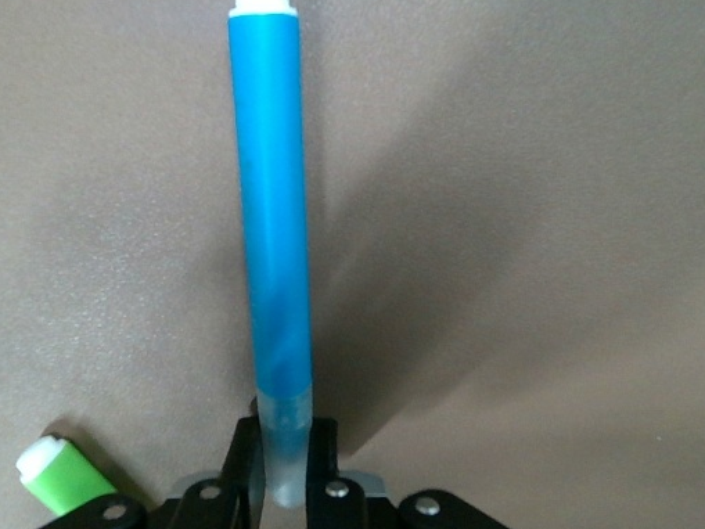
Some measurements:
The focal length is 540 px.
The picture puts the spot at pixel (204, 75) at a depth of 13 cm.
The depth of the blue marker at (270, 237) is 12 cm.
The distance between the lens and the spot at pixel (280, 220) is 12 cm.
The z-distance from the camera to the spot at pixel (399, 35) is 13 cm.
